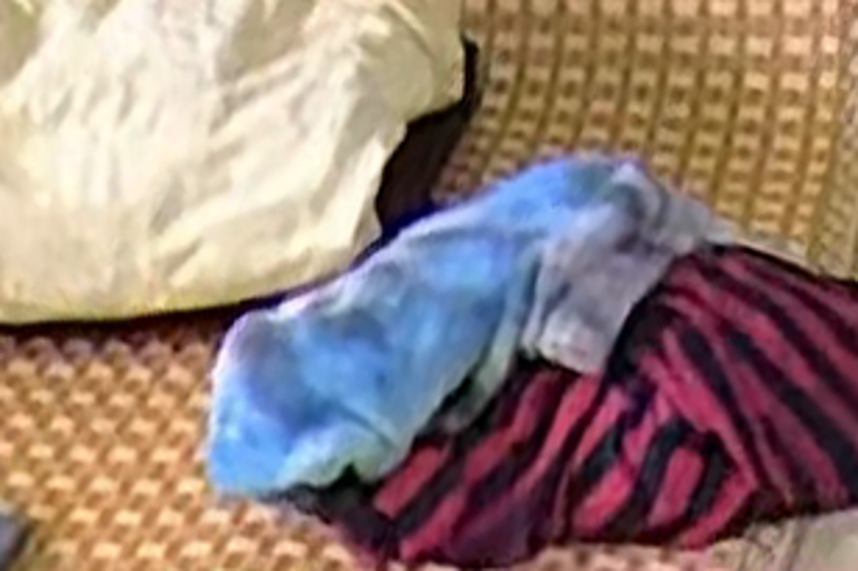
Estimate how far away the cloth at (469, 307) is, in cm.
64.7
